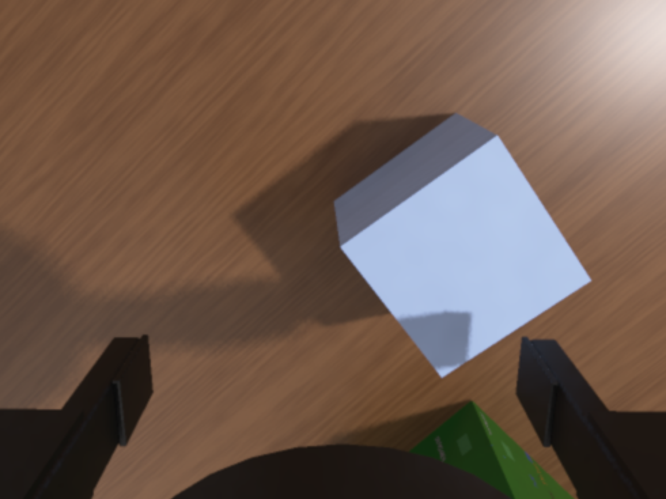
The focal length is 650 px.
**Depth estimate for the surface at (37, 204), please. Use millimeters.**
Approx. 241mm.

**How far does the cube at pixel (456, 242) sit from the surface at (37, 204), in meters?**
Approx. 0.154m.

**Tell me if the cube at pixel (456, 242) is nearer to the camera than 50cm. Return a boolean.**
True

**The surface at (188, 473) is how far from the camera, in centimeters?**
Approx. 28.0cm.

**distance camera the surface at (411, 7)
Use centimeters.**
Approx. 22.3cm.

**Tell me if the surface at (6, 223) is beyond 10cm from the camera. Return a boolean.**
True

